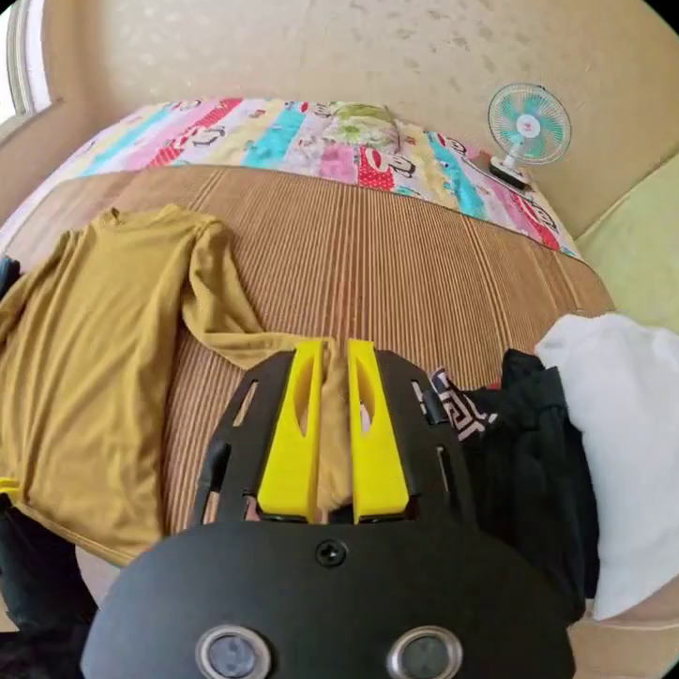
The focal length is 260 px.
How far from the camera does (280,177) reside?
562mm

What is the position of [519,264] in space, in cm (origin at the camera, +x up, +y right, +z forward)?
(19.2, 45.4, 56.6)

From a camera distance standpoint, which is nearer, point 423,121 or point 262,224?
point 262,224

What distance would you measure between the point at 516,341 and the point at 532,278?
0.238 meters

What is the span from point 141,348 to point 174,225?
275mm

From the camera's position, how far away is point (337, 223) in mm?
504

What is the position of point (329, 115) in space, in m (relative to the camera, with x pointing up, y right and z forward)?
(0.909, -0.028, 0.851)

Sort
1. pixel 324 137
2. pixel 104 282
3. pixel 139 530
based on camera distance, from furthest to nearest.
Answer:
1. pixel 324 137
2. pixel 104 282
3. pixel 139 530

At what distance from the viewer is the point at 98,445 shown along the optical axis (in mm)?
238

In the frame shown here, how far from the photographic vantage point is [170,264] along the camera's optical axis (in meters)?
0.380

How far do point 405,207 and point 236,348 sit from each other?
50.4 cm

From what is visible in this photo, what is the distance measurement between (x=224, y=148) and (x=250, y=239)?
0.446 metres

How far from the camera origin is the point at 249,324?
1.196ft

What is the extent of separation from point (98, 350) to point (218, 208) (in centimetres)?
35.9

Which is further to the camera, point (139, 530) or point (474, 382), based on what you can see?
point (474, 382)

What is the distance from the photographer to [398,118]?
0.915 m

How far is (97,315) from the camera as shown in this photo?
0.318m

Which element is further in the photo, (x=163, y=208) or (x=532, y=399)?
(x=163, y=208)

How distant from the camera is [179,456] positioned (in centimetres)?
26.7

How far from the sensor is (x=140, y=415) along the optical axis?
0.269 metres

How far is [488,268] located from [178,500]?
0.693 metres

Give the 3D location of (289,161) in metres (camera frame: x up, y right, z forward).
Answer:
(0.477, -0.129, 0.610)

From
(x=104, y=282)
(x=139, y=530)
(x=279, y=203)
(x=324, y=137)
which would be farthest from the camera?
(x=324, y=137)
